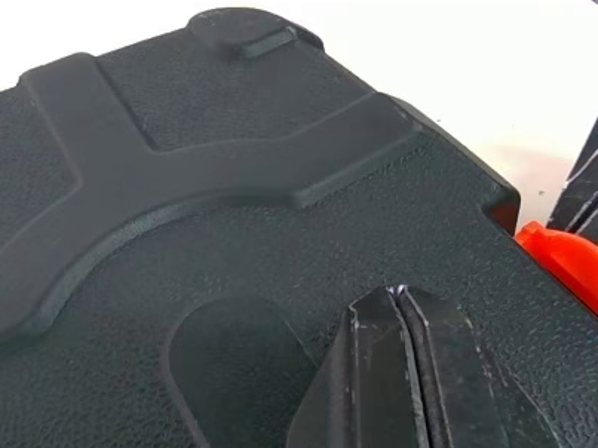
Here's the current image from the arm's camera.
Pixel x=224, y=343 — depth? Tell me briefly.
Answer:
The camera sees pixel x=224, y=343 at a depth of 10 centimetres.
Based on this photo, what's the distance between pixel x=205, y=334 and pixel x=500, y=395? Tell me briefly.
Answer:
From pixel x=205, y=334 to pixel x=500, y=395 it is 6 centimetres.
which is nearer, pixel x=500, y=395 or pixel x=410, y=206
Answer in a sentence.
Answer:
Of pixel x=500, y=395 and pixel x=410, y=206, the camera is closer to pixel x=500, y=395.
Measure pixel x=202, y=57 to pixel x=349, y=264, straight line. Tell me briefly.
Answer:
Pixel x=202, y=57 and pixel x=349, y=264 are 8 centimetres apart.
Which object has the greater depth, pixel x=205, y=334 or pixel x=159, y=92? Answer in a sentence.
Answer:
Between pixel x=159, y=92 and pixel x=205, y=334, the one that lies farther from the camera is pixel x=159, y=92.
Of the two, pixel x=202, y=57 and pixel x=349, y=264, which is closest to the camera? Answer in a sentence.
Answer:
When pixel x=202, y=57 and pixel x=349, y=264 are compared by distance to the camera, the closer is pixel x=349, y=264.
